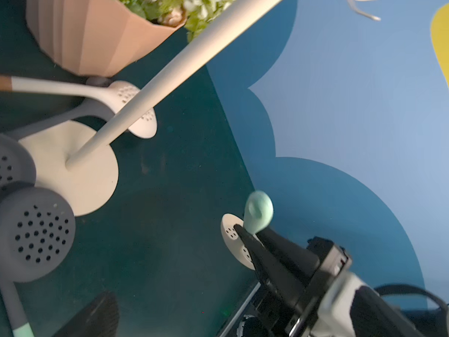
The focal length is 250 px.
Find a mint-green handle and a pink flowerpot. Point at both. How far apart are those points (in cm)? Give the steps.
Mint-green handle: pixel (257, 207), depth ~ 23.1 cm
Pink flowerpot: pixel (92, 35), depth ~ 33.4 cm
Offset in the image plane ~ 28.7 cm
Depth offset = 33.4 - 23.1 = 10.3 cm
Total distance = sqrt(offset in the image plane**2 + depth offset**2) = sqrt(28.7**2 + 10.3**2) = 30.5 cm
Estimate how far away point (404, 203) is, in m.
0.597
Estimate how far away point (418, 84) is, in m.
0.533
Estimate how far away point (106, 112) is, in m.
0.386
